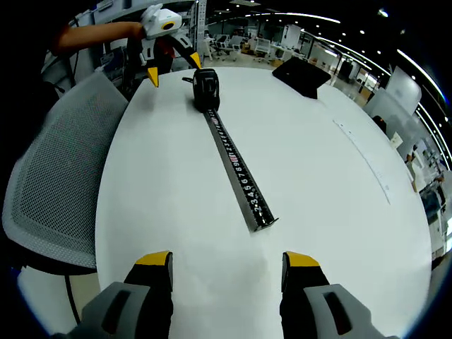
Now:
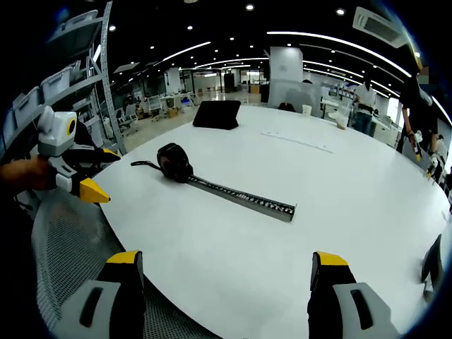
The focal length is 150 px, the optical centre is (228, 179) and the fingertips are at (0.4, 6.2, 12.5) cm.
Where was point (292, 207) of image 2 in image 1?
[270, 217]
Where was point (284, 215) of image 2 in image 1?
[253, 219]
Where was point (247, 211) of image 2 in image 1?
[225, 181]
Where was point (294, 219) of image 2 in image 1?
[263, 232]
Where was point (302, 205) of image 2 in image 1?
[284, 223]
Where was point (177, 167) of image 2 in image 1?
[202, 93]
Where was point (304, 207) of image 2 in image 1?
[283, 228]
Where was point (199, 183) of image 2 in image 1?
[211, 120]
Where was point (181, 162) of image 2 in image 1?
[207, 89]
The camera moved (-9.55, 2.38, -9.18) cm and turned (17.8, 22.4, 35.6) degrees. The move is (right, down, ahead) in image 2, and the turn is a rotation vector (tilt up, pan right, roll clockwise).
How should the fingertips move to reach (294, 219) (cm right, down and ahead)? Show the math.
In image 1: (263, 232)
Lens distortion: small
Without the rotation = (263, 232) rotated by (-17.8, -22.4, -35.6) degrees = (249, 268)
Parallax in y = 268 - 219 = 49 px
Pixels from centre = 268 - 179 = 89 px
Depth = (focal length × move down - pixels from centre × move ahead) / parallax = (150 × 2.38 - 89 × (-9.18)) / 49 = (357 - (-817.02)) / 49 = 1174.02 / 49 = 24.0 cm
Right of the camera ≈ 11.7 cm
Down from the camera ≈ 7.1 cm
From the fingertips = (right, down, depth) - fingertips = (11.7, 7.1, 24.0) - (0.4, 6.2, 12.5) = (11.3, 0.9, 11.5) cm
Between the fingers? no
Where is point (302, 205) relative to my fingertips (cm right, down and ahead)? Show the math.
In image 1: (284, 223)
Lens distortion: small
Without the rotation = (284, 223) rotated by (-17.8, -22.4, -35.6) degrees = (258, 244)
Parallax in x = 258 - 302 = -44 px
Pixels from centre = 258 - 228 = 30 px
Depth = (focal length × move right - pixels from centre × move ahead) / parallax = (150 × (-9.55) - 30 × (-9.18)) / (-44) = (-1432.5 - (-275.4)) / (-44) = -1157.1 / (-44) = 26.3 cm
Right of the camera ≈ 14.4 cm
Down from the camera ≈ 5.1 cm
From the fingertips = (right, down, depth) - fingertips = (14.4, 5.1, 26.3) - (0.4, 6.2, 12.5) = (14.0, -1.1, 13.8) cm
Between the fingers? no
